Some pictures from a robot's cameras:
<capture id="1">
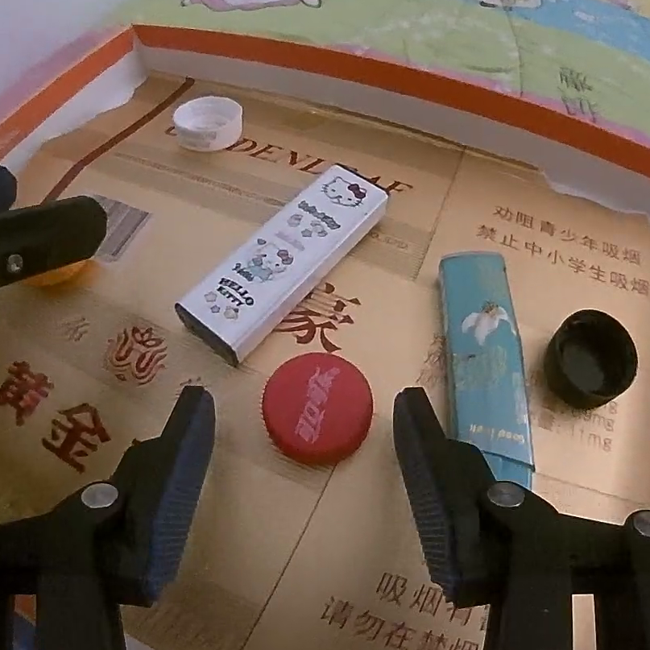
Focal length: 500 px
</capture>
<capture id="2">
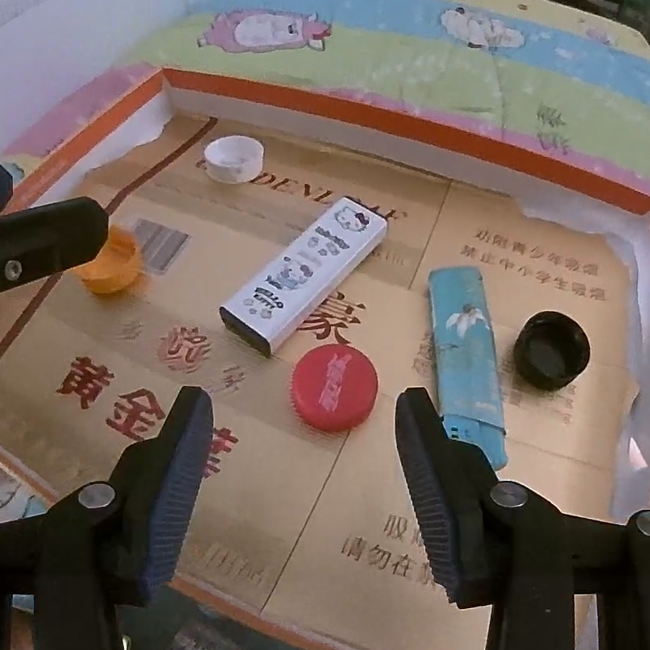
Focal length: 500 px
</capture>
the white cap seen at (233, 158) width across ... 0.03 metres.
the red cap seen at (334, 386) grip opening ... 0.03 metres.
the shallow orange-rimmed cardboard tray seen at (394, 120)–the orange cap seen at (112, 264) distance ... 0.16 metres.
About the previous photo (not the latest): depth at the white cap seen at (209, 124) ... 0.21 metres.
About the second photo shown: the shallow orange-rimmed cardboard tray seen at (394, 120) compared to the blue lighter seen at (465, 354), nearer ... The blue lighter.
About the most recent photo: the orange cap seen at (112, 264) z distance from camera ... 0.20 metres.
